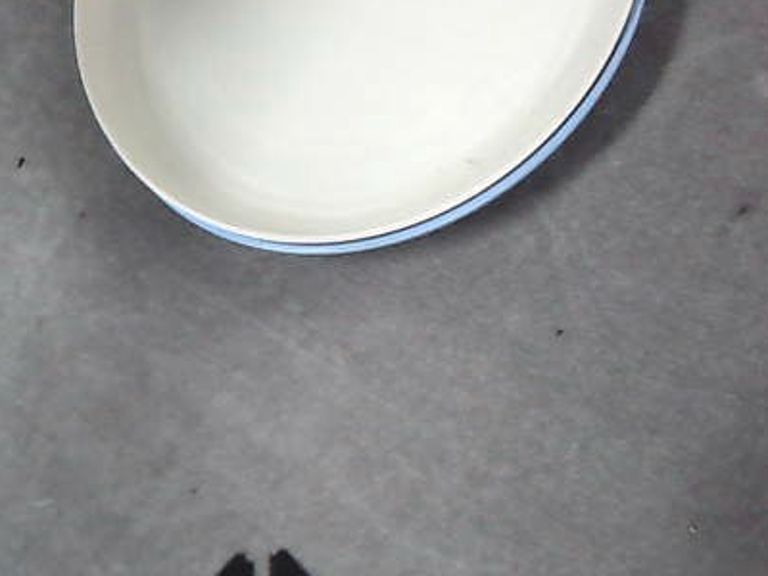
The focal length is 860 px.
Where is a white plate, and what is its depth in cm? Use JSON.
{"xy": [321, 83], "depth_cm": 32.7}
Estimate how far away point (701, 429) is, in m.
0.260
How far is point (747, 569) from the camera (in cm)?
25.0
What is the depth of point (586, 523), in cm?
26.7
